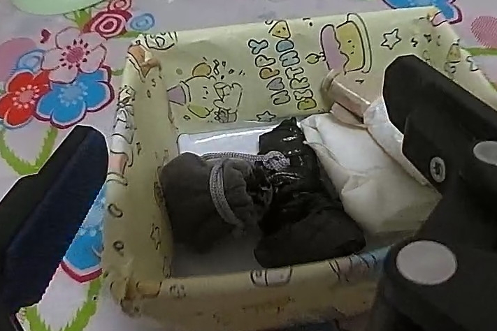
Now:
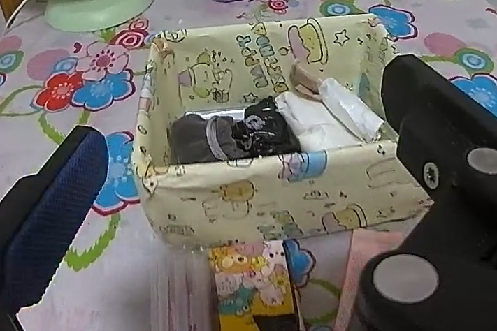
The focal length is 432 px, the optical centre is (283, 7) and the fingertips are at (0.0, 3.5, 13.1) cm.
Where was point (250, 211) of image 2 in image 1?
[280, 311]
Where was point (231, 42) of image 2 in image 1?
[241, 49]
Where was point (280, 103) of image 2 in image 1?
[310, 131]
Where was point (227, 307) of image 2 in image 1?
out of view
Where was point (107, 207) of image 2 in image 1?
[83, 269]
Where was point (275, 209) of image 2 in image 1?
[317, 308]
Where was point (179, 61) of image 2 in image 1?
[167, 75]
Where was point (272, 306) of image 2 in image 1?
out of view
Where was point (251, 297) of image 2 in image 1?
out of view
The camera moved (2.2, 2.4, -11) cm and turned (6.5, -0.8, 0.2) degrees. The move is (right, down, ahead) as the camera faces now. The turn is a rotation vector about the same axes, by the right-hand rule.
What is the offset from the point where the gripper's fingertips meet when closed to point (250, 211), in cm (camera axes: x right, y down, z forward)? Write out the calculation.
Match in image 1: (280, 311)
Lens distortion: too large to triangulate
Depth by eye ~ 25.1 cm
Right of the camera ~ -2.1 cm
Down from the camera ~ 13.0 cm
Offset = (right, down, depth) - fingertips = (-2.1, 13.0, 25.1) - (0.0, 3.5, 13.1) = (-2.1, 9.5, 12.0) cm
Between the fingers? no
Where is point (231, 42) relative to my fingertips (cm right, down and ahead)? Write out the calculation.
Match in image 1: (241, 49)
Lens distortion: small
With the camera's turn undone = (241, 49) rotated by (-6.5, 0.8, -0.2) degrees = (247, 99)
Parallax in y = 99 - 42 = 57 px
Pixels from centre = 99 - 7 = 92 px
Depth = (focal length * move down - pixels from centre * move ahead) / parallax = (432 * 2.4 - 92 * (-11)) / 57 = (1036.8 - (-1012)) / 57 = 2048.8 / 57 = 35.9 cm
Right of the camera = (x - centre x) * depth / focal length = (231 - 283) * 35.9 / 432 = -4.3 cm
Down from the camera = (y - centre y) * depth / focal length = (42 - 7) * 35.9 / 432 = 2.9 cm
Offset = (right, down, depth) - fingertips = (-4.3, 2.9, 35.9) - (0.0, 3.5, 13.1) = (-4.3, -0.6, 22.8) cm
Between the fingers? no
